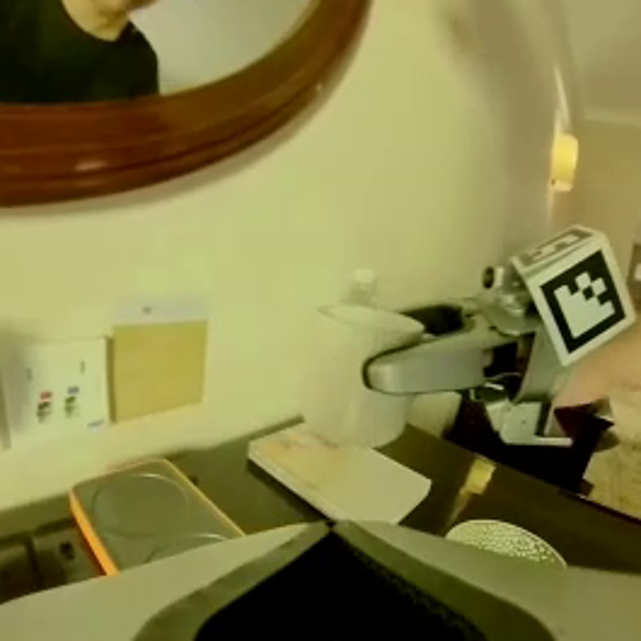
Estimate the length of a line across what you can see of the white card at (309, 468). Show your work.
Physical span: about 18.3 cm
Edge pixels: (250, 447), (414, 507)
Apparent span = sqrt((414 - 250)^2 + (507 - 447)^2) = 175 px
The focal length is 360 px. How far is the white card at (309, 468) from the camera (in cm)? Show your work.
Depth = focal length * physical span / apparent span = 360 * 18.3 / 175 = 37.6 cm
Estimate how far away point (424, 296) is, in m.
0.78
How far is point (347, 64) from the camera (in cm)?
41.6
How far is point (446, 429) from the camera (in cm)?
124.7
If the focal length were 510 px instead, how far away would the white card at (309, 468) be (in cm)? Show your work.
Depth = focal length * physical span / apparent span = 510 * 18.3 / 175 = 53.3 cm
